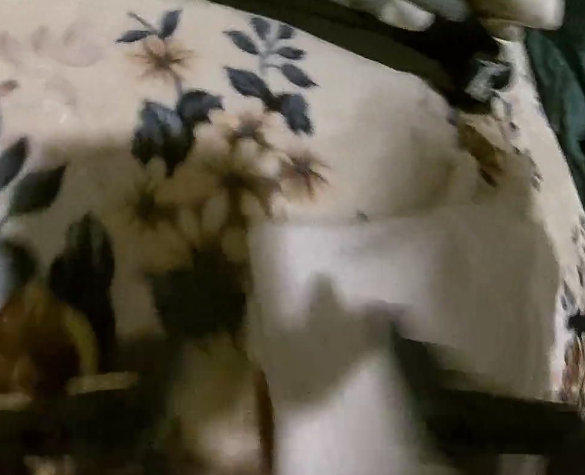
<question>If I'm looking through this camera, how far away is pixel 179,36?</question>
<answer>19.7 cm</answer>
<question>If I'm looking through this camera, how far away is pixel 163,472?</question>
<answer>15.0 cm</answer>
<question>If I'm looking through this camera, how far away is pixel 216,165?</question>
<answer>20.0 cm</answer>
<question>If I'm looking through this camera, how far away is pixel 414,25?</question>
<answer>23.5 cm</answer>
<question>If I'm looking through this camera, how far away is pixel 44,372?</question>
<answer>13.7 cm</answer>
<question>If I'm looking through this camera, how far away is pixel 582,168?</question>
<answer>49.7 cm</answer>
